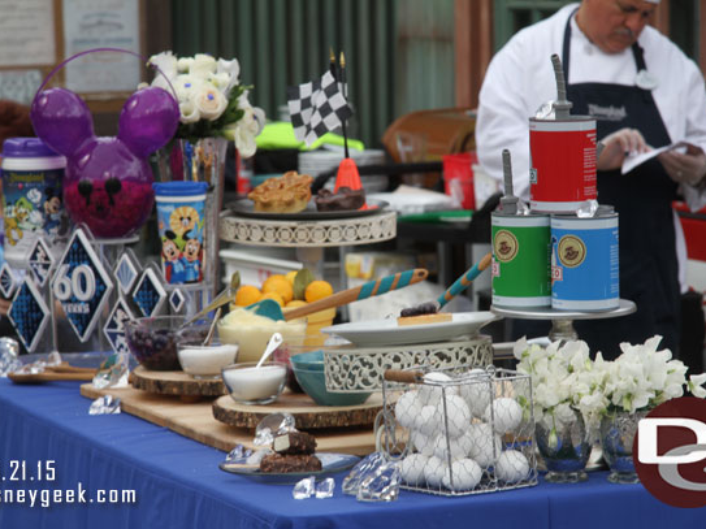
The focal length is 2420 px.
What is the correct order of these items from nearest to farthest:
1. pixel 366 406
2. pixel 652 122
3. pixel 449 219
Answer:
pixel 366 406
pixel 652 122
pixel 449 219

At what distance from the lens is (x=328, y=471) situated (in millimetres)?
3830

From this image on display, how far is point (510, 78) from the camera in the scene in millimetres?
6642

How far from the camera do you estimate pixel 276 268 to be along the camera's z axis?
9533mm

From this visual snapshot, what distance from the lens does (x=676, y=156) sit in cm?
646

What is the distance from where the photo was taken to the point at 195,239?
17.1 ft

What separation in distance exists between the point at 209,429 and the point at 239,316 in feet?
1.61

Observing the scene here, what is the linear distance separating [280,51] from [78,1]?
4.07 ft

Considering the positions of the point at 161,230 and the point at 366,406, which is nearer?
the point at 366,406

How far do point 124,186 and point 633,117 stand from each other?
6.31 feet

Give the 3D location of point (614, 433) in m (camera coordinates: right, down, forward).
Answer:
(0.40, 0.26, 3.71)

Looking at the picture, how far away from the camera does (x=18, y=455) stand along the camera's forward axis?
505cm

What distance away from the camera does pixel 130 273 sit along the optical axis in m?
5.36

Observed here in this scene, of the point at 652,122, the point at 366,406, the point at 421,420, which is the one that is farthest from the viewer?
the point at 652,122

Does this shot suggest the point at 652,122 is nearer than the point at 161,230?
No

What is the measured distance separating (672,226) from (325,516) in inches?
142

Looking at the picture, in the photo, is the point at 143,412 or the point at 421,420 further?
the point at 143,412

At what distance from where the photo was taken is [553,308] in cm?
404

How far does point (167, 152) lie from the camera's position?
554 cm

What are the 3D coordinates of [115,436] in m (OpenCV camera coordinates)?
(-0.44, 0.32, 4.52)

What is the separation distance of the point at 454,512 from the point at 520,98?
3266mm

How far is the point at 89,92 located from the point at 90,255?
20.3ft

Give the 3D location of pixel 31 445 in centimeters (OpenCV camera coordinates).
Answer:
(-65, 37, 493)
